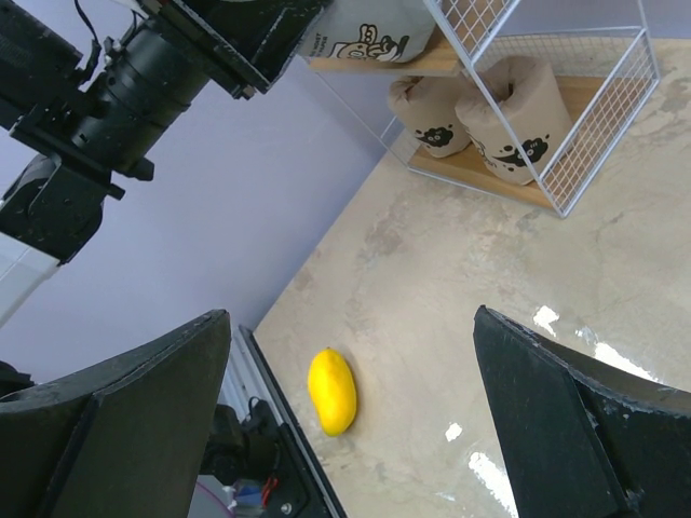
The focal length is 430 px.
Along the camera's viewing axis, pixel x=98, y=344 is 73.3cm out.
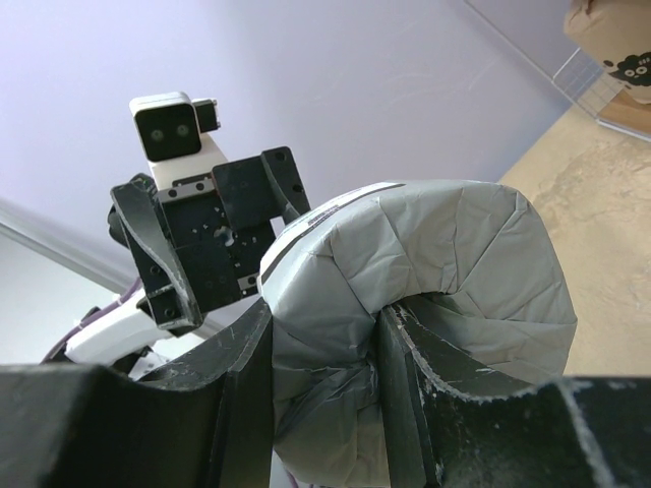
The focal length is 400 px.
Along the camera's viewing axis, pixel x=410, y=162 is 63.9cm out.
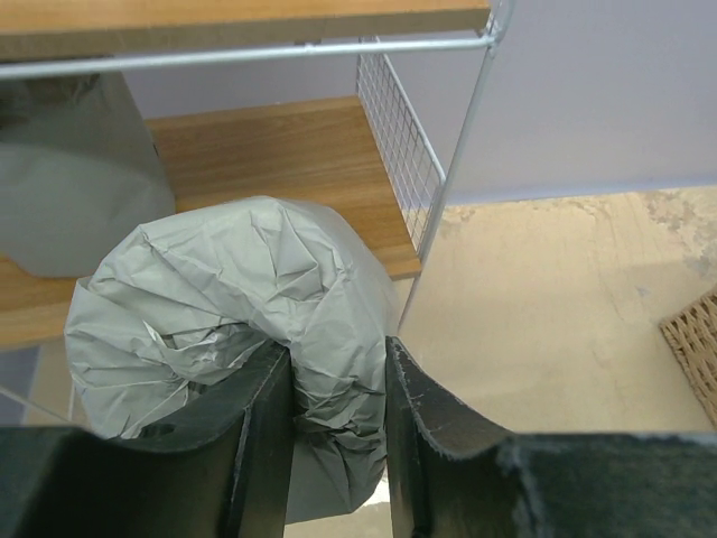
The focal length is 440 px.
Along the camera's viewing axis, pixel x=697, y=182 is 72.4cm out.
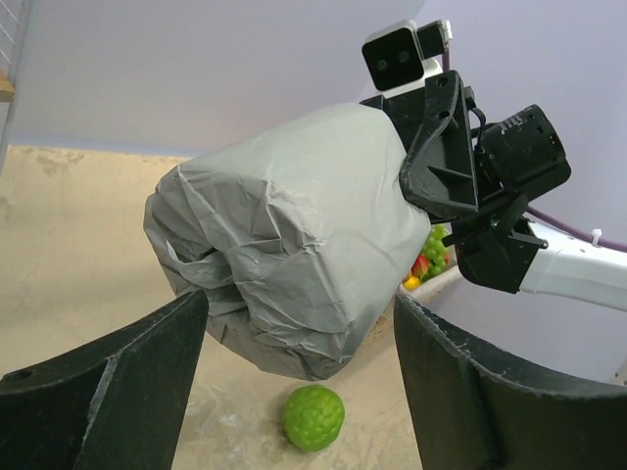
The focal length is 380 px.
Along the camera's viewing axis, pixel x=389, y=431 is 57.1cm out.
